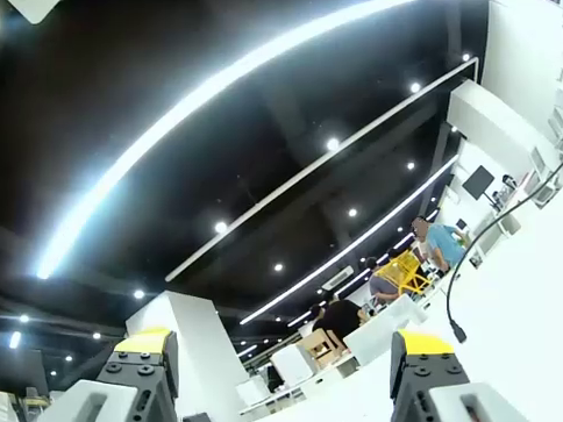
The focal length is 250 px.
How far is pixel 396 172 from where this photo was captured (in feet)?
14.322

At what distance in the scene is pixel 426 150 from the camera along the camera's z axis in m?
4.337

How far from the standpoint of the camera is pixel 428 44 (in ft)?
8.316

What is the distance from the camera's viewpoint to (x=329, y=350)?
2.732 meters

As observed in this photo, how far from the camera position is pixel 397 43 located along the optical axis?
2.392 metres

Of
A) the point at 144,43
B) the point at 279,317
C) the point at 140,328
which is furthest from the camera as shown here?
the point at 279,317

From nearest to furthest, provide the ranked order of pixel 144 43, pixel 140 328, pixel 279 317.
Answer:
pixel 144 43, pixel 140 328, pixel 279 317

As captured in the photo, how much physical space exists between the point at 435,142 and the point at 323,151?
292.7 cm

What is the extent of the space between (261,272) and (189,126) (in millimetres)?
3049

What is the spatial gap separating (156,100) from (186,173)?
900 millimetres

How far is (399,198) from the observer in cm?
504.9

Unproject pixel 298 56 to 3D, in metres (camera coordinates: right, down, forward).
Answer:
(0.168, -1.565, 2.127)

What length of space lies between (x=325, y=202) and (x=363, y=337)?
284.7cm

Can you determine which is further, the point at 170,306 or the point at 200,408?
the point at 170,306

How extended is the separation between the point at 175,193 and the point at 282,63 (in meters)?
1.785

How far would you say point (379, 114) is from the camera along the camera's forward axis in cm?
318.2

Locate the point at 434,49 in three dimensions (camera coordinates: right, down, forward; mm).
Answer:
(2344, -2513, 2623)

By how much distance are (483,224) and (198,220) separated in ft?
10.719

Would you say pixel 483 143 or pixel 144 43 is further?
pixel 483 143

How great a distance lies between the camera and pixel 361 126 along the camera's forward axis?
3.196m

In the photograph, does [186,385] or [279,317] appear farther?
[279,317]

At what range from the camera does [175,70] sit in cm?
167.8

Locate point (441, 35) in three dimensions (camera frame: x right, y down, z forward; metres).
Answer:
(2.447, -2.728, 2.438)
